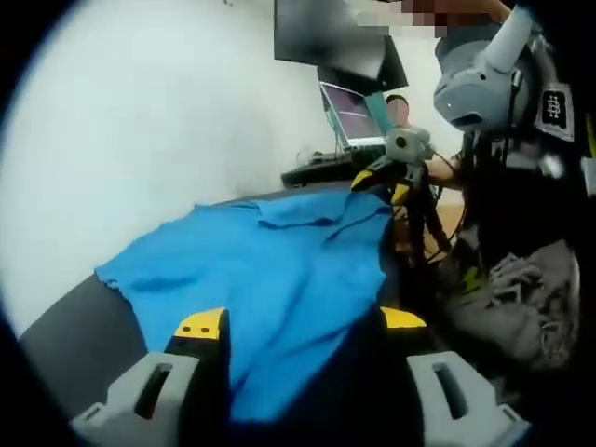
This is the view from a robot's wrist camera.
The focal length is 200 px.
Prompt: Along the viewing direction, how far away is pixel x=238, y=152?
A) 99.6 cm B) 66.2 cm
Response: A

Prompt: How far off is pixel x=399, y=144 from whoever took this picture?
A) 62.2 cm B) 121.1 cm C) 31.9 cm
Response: C

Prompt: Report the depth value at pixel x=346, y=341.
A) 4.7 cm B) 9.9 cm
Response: B

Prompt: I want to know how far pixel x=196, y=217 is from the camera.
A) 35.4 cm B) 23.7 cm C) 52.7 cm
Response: C

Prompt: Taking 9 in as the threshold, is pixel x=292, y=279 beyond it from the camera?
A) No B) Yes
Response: A

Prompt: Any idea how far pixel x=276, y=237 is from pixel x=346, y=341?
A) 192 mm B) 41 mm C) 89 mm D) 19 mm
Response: A

